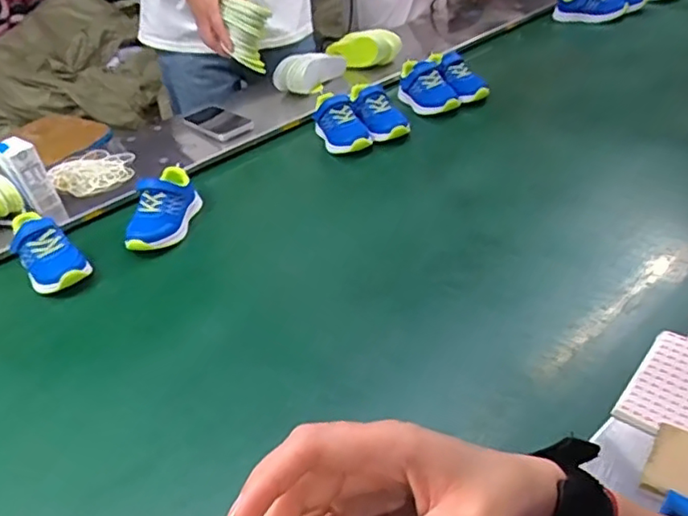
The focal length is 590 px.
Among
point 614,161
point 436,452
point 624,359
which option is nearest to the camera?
point 436,452

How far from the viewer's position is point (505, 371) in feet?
2.00

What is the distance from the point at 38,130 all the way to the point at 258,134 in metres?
0.90

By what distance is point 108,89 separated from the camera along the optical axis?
2301 mm

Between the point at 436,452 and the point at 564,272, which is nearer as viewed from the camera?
the point at 436,452

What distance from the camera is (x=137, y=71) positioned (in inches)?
98.19

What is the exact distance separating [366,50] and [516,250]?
2.391 feet

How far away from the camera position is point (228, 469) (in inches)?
22.08

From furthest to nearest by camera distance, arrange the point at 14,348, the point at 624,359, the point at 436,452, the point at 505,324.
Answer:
1. the point at 14,348
2. the point at 505,324
3. the point at 624,359
4. the point at 436,452

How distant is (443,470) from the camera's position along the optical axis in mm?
244

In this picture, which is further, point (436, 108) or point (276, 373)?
point (436, 108)

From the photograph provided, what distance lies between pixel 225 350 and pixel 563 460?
461 millimetres

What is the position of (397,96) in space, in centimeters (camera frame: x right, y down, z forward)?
(10.6, -32.3, 118.5)

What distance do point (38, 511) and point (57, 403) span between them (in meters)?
0.13

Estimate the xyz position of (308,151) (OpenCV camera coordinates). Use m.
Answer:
(-0.065, -0.193, 1.079)

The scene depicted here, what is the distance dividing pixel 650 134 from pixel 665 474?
2.167 ft

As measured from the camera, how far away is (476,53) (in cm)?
126.7

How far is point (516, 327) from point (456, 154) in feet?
1.38

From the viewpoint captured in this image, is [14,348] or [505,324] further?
[14,348]

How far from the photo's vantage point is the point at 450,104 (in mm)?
1089

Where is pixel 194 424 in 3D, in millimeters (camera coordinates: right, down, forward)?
(-153, 171, 609)

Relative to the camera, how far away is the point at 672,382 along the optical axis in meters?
0.53

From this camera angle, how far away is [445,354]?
0.63 meters
